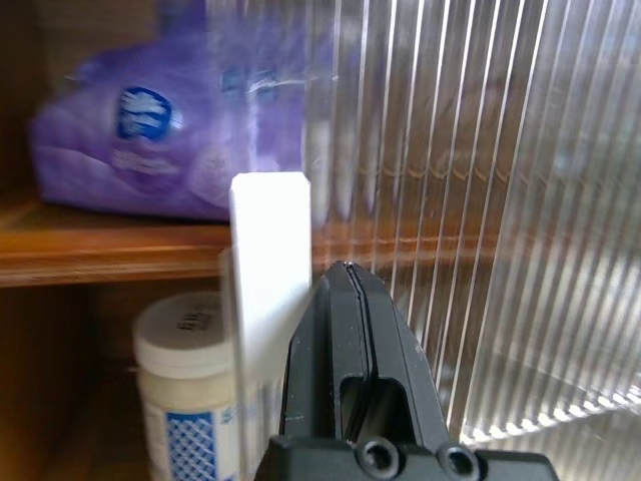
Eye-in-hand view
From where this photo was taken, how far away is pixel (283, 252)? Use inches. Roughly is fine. 4 inches
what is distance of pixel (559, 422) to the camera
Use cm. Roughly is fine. 17 centimetres
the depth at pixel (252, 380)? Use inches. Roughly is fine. 4 inches
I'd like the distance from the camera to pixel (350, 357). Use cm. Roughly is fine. 7 centimetres
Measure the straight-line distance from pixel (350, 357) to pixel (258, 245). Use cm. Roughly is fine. 3 centimetres
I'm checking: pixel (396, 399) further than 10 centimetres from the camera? no
